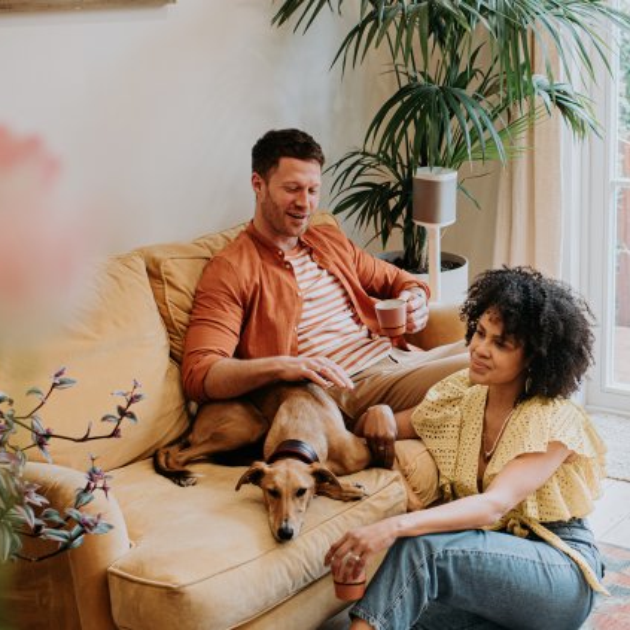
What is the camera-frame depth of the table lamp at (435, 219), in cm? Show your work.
Opposite edges: (436, 166), (431, 302)
True size across the line of sight ≈ 39.5 cm
Apparent size = √((436 − 431)² + (302 − 166)²) = 136 px
Focal length ≈ 1220 px
Depth = focal length × true size ÷ apparent size = 1220 × 39.5 ÷ 136 = 354.3 cm
